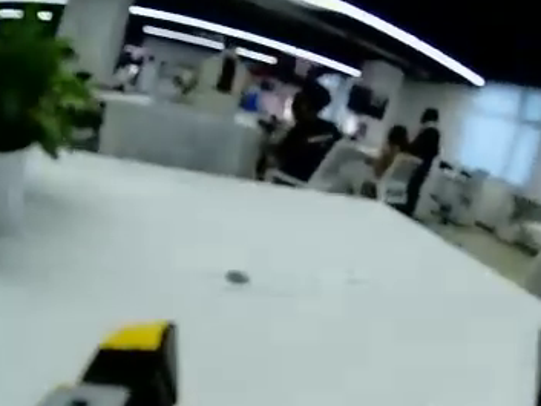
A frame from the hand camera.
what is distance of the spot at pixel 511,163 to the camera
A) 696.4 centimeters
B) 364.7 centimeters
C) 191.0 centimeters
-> B)
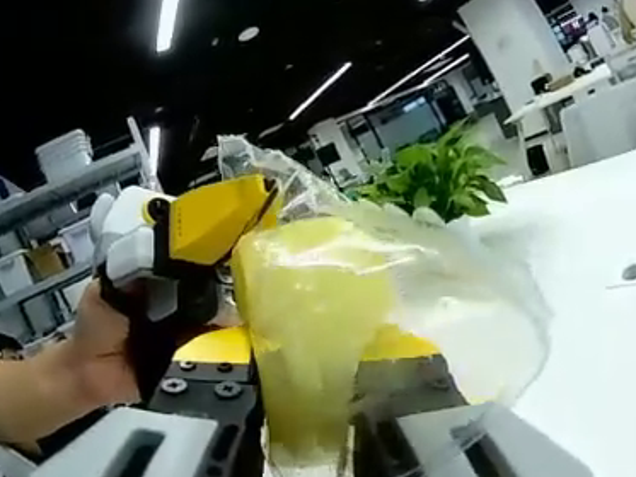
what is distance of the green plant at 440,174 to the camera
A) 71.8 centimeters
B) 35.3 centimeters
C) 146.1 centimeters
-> A)
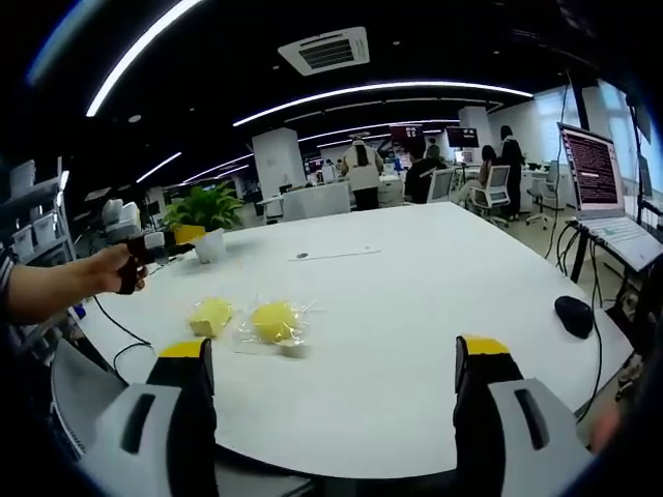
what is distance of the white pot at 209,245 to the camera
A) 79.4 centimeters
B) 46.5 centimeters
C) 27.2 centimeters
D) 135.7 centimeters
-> A)
